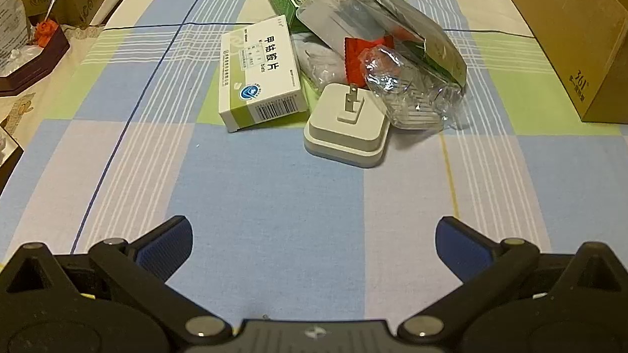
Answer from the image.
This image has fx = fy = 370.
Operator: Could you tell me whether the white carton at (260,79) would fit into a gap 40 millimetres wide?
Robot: Nope
